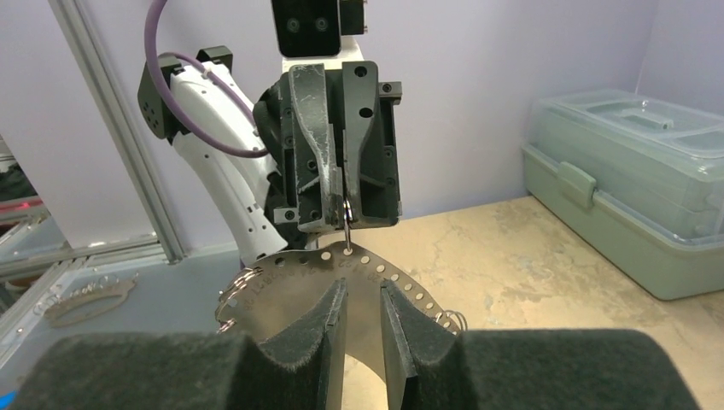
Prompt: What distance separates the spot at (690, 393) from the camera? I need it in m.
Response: Maybe 0.031 m.

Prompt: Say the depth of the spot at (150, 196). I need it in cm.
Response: Approximately 71.6 cm.

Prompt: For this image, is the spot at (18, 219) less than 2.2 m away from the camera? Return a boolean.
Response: true

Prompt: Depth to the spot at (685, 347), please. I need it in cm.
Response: Around 47.0 cm.

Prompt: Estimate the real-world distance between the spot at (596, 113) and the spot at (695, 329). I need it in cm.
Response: Just about 37.7 cm.

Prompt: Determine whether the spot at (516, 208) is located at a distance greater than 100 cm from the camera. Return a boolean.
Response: false

